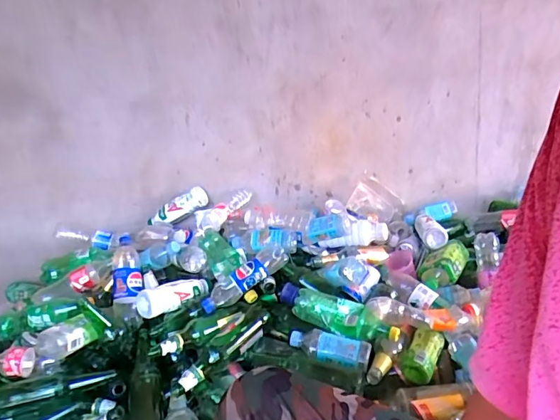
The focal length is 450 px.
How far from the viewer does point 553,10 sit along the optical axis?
1304 millimetres

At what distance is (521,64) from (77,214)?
1427 millimetres

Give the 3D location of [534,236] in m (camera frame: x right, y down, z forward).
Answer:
(0.163, 0.017, 0.281)

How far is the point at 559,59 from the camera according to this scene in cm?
137.7

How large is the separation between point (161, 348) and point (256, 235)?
1.171ft

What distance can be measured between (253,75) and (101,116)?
18.01 inches

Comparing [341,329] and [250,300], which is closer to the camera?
[341,329]

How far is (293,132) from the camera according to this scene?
135.0 centimetres

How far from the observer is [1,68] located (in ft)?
4.068

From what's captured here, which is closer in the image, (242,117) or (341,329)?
(341,329)

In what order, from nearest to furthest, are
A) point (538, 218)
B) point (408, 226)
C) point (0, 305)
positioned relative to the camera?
point (538, 218) → point (408, 226) → point (0, 305)

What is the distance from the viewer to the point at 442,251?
1145mm

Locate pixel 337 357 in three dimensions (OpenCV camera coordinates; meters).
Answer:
(0.120, 0.305, 0.924)

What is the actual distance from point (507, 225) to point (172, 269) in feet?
3.162

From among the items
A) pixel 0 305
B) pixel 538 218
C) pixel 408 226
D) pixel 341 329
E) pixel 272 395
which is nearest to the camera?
pixel 538 218

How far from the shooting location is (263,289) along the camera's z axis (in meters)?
1.083

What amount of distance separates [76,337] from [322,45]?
99.4 cm

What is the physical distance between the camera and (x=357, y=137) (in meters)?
1.366

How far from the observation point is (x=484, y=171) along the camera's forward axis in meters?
1.413

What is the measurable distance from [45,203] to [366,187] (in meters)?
0.972

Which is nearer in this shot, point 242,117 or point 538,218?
point 538,218

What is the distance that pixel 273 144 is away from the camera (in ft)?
4.428

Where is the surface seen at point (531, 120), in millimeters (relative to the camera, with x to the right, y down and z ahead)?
(814, -288, 1421)
